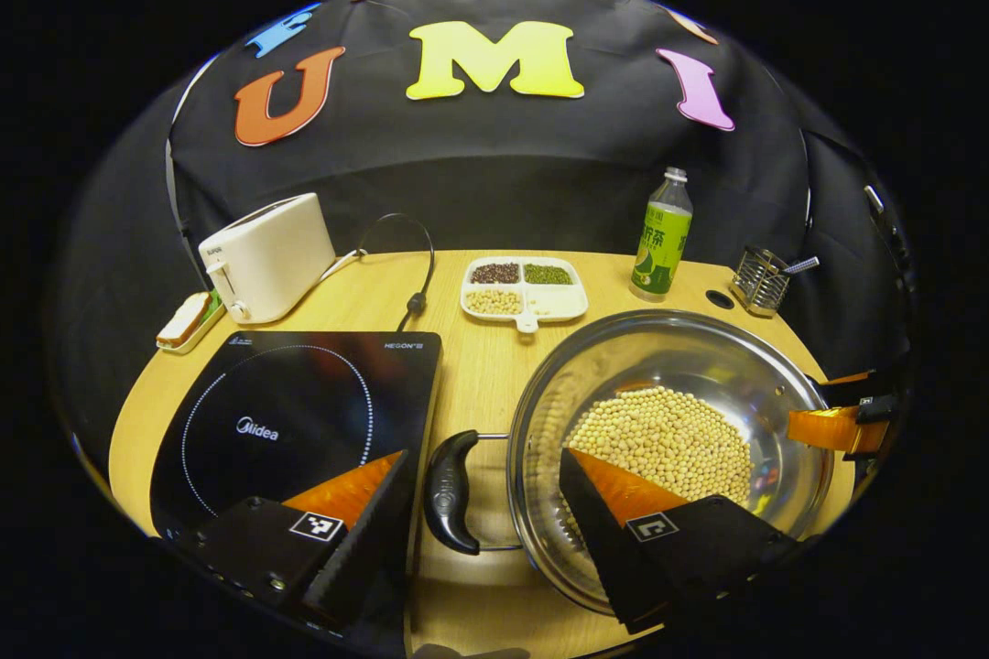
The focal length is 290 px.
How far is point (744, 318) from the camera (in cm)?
30.9
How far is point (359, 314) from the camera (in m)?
0.341
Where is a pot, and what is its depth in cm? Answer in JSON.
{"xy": [673, 349], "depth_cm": 21.6}
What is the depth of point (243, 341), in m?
0.226
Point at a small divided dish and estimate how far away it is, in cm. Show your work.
Pixel: (555, 303)
Edges: (460, 294), (586, 294)
Span in pixels = 586 − 460 = 126 px
True span ≈ 15.5 cm
Depth = focal length × true span ÷ span in pixels = 290 × 15.5 ÷ 126 = 35.7 cm
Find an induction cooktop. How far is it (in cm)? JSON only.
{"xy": [307, 401], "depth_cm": 17.9}
